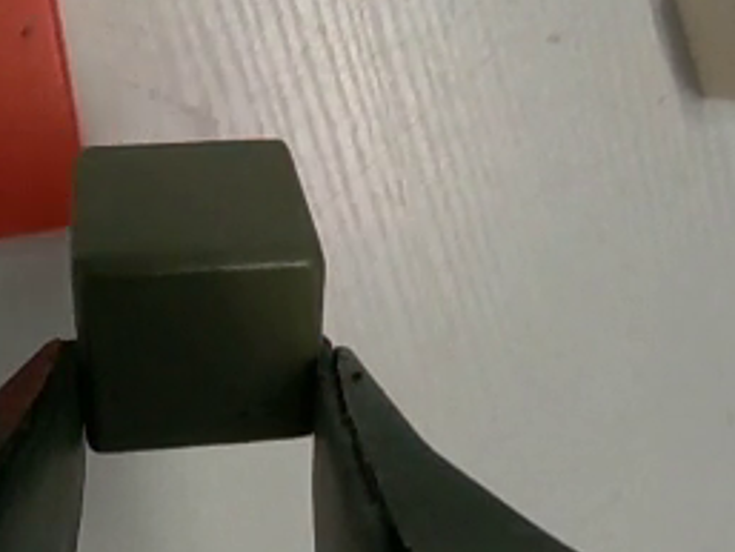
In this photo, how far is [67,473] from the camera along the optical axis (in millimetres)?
125

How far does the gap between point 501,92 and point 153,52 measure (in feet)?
0.27

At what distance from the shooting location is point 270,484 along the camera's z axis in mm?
269

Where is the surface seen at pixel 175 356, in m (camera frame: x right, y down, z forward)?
(-0.023, 0.010, 0.133)

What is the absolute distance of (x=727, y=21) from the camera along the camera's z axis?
0.818 feet

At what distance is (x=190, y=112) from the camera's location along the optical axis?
24.7 cm

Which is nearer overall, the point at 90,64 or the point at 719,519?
the point at 90,64

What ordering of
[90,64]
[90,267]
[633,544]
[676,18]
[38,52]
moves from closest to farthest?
[90,267], [38,52], [90,64], [676,18], [633,544]

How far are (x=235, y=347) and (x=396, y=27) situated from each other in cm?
13.8

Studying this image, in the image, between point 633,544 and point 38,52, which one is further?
point 633,544

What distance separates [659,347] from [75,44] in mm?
158

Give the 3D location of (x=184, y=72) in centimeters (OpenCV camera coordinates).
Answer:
(-4.1, -4.5, 24.5)

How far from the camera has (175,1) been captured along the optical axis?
0.24 metres

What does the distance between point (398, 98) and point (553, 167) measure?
0.135ft

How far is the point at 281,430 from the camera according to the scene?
0.470 feet

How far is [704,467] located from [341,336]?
0.10 metres

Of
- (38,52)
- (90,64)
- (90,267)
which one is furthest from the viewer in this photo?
(90,64)

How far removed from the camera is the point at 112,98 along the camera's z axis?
24.2 centimetres

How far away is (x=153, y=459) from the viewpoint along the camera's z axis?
0.26 meters

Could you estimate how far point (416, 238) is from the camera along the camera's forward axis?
10.44 inches

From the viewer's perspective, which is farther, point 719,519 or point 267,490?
point 719,519

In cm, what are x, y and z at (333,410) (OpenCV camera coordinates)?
(-0.4, 1.4, 12.2)
